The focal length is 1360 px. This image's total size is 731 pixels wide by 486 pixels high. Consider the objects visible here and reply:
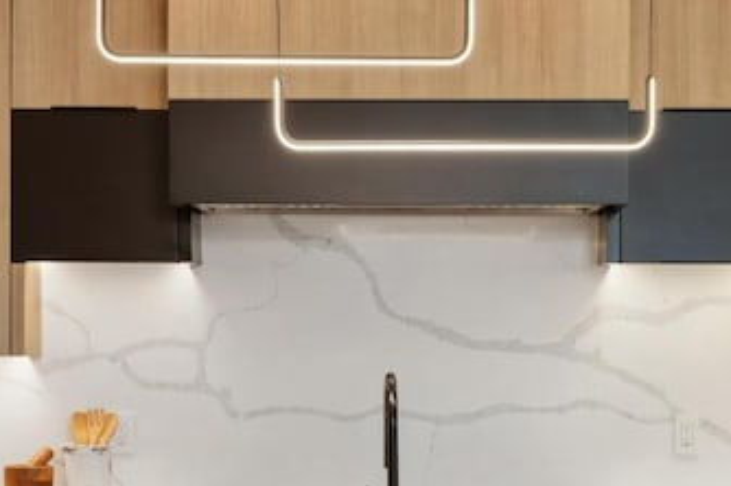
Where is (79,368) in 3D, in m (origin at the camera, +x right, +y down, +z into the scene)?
(-0.91, 0.40, 4.34)

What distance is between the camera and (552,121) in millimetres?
3855

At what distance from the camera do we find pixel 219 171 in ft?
12.8

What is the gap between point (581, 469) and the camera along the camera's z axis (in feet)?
14.0

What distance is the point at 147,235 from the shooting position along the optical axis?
401 centimetres

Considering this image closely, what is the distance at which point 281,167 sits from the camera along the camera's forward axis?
3.89m

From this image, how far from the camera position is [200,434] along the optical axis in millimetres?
4311

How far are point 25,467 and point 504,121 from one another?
68.4 inches

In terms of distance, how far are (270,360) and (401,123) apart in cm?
94

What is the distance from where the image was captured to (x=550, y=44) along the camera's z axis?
3.94m

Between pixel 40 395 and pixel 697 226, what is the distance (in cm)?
211

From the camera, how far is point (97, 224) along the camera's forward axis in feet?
13.1

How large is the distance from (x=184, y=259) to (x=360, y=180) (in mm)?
577

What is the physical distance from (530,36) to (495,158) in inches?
14.6

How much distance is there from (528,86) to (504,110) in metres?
0.12

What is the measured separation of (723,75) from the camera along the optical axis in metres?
4.11

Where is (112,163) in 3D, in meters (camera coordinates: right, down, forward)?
(-0.74, -0.23, 4.01)

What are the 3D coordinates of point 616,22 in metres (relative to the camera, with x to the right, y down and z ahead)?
(0.72, -0.63, 3.92)
